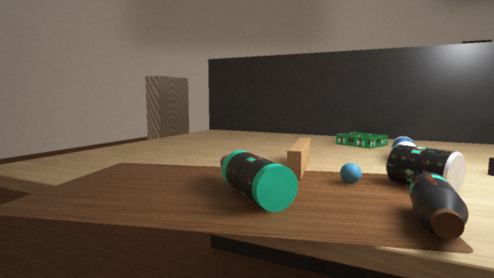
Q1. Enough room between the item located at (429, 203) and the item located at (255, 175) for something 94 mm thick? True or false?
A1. True

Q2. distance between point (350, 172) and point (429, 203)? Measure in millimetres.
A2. Roughly 223 mm

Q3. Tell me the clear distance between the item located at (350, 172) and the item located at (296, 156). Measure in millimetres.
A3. Roughly 75 mm

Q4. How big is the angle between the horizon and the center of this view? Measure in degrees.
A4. Roughly 8 degrees

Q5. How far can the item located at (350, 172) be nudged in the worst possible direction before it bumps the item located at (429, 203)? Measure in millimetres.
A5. Roughly 119 mm

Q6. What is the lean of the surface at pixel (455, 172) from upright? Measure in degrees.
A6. Roughly 0 degrees

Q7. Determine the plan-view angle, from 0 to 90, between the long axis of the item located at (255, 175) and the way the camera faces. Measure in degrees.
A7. Roughly 24 degrees

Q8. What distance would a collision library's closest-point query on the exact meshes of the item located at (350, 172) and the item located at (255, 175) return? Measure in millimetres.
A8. Roughly 151 mm

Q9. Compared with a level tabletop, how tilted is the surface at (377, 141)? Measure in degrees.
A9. Roughly 89 degrees

